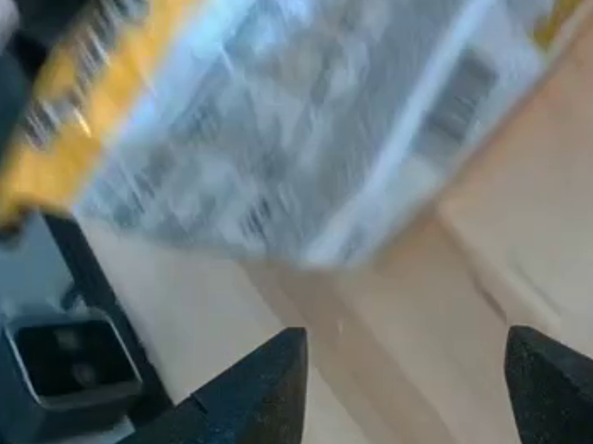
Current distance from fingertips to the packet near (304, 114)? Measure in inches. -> 2.2 inches.
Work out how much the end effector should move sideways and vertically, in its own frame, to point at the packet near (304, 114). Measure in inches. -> Left: 0.9 inches and up: 1.7 inches.
